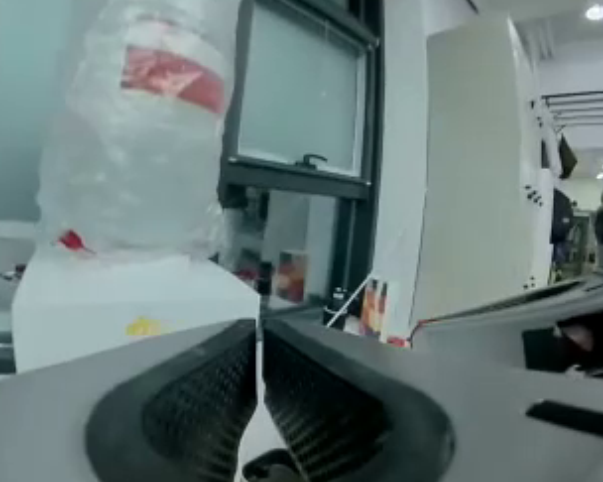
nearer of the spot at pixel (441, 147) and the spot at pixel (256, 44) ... spot at pixel (256, 44)
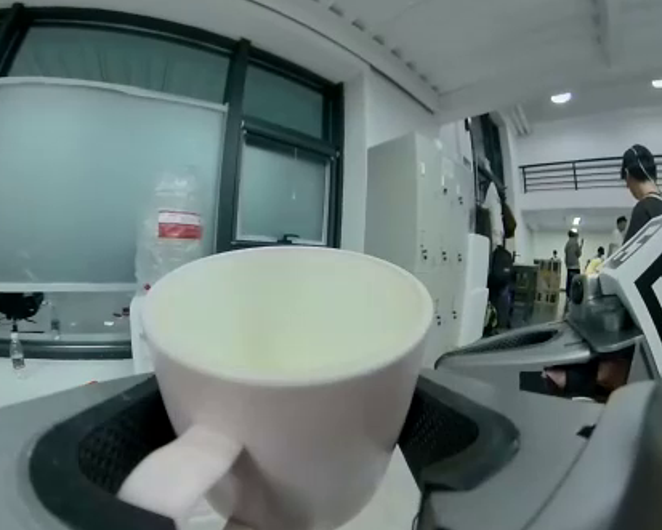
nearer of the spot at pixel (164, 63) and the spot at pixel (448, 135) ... spot at pixel (164, 63)
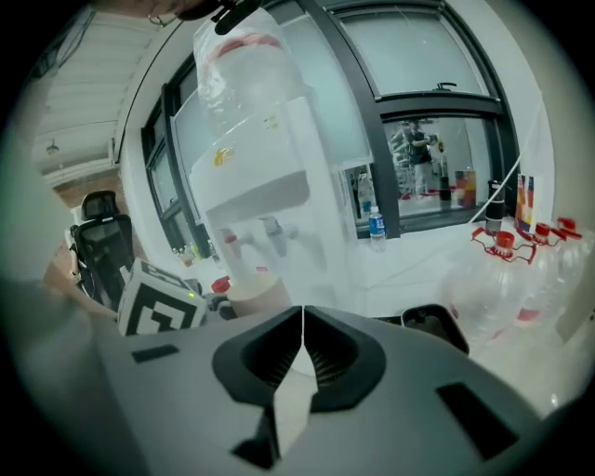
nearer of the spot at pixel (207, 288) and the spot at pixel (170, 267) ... spot at pixel (207, 288)
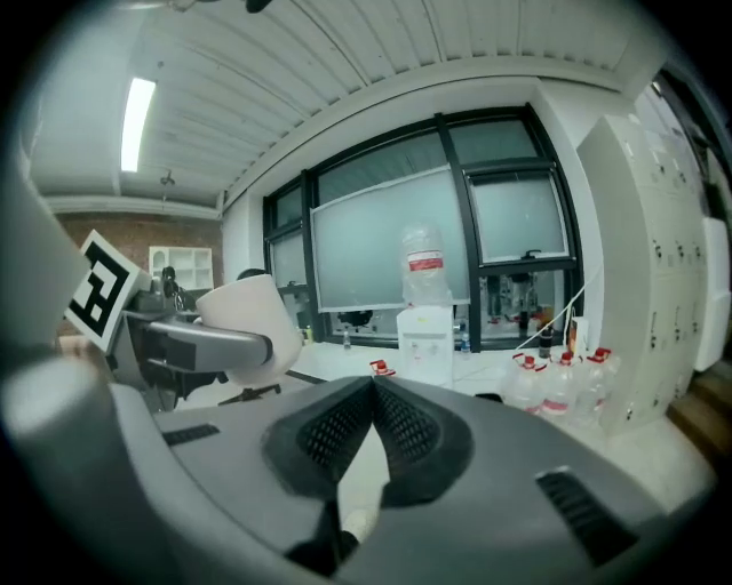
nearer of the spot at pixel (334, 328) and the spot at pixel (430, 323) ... spot at pixel (430, 323)
